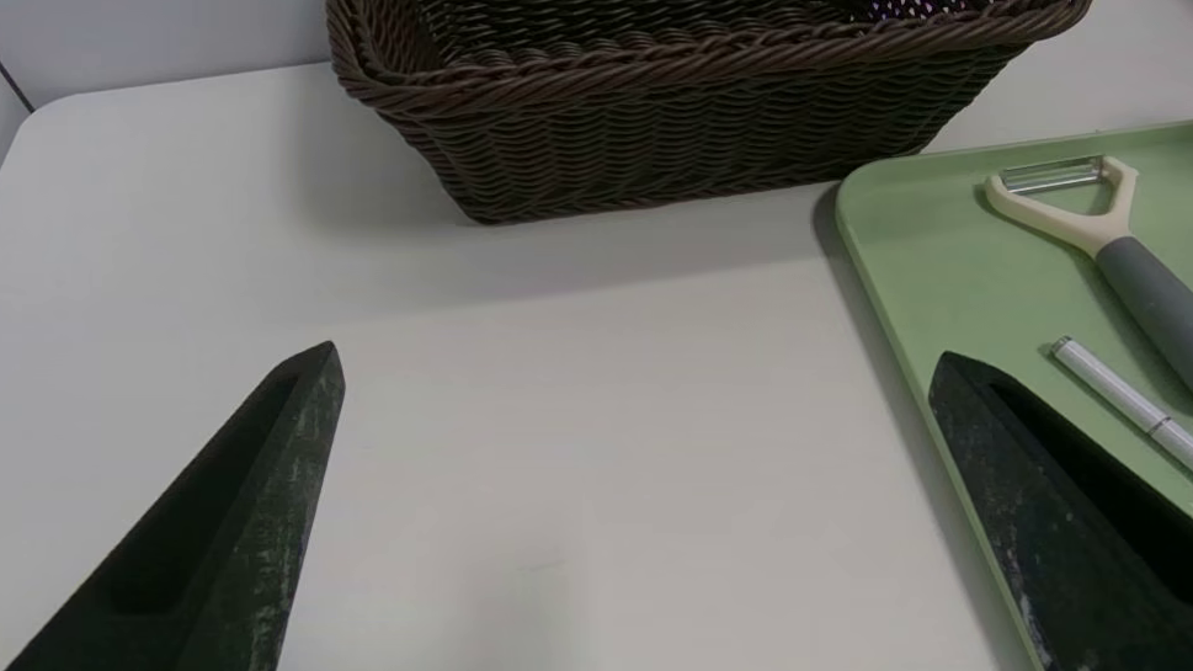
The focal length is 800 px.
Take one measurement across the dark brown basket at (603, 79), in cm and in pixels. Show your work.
Actual span ~ 26.3 cm
Opposite edges: (344, 85), (984, 85)
Apparent span = 984 - 344 = 640 px
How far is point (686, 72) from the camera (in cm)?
28.5
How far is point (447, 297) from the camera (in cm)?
36.0
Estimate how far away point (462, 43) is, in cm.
44.7
